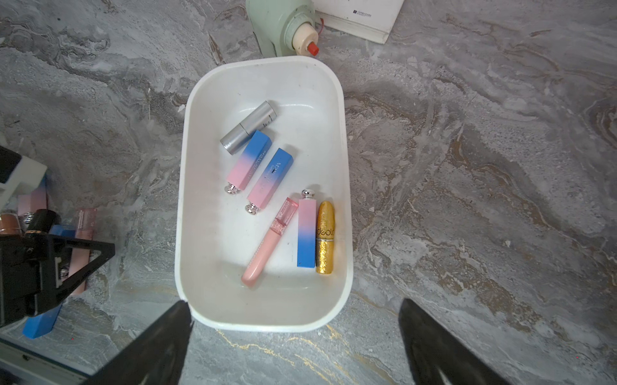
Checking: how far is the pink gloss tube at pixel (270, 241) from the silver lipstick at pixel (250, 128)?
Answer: approx. 13.1 centimetres
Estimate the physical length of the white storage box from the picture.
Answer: approx. 24.9 centimetres
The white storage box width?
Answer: approx. 16.7 centimetres
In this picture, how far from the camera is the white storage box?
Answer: approx. 25.6 centimetres
